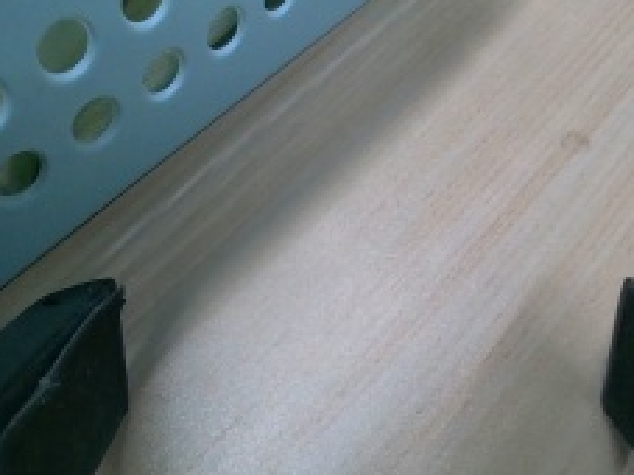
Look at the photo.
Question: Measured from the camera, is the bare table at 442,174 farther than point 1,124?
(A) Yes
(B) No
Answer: A

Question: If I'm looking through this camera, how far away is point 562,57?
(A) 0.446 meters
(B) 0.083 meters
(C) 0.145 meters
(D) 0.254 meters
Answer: C

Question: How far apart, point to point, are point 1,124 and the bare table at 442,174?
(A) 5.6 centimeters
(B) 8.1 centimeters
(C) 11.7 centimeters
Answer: B

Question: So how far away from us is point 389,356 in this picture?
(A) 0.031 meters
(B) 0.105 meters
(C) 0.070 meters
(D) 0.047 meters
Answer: B

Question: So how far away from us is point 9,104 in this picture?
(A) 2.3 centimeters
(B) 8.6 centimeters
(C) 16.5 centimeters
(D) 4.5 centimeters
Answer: B

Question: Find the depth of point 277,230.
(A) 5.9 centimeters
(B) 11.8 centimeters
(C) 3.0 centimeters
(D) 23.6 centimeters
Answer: B

